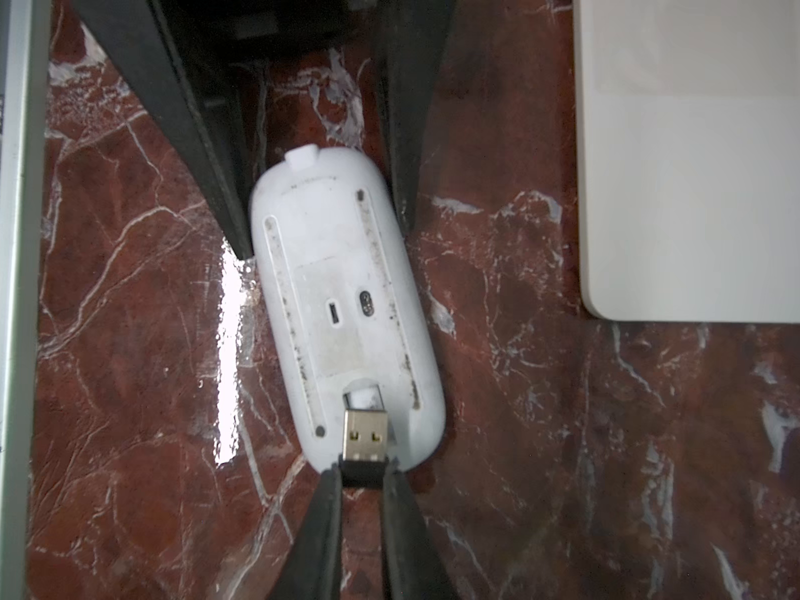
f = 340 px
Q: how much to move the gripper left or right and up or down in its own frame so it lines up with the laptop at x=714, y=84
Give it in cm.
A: It's 14.2 centimeters to the right and 9.8 centimeters up.
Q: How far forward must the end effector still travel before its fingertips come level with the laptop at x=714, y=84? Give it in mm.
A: 96 millimeters more.
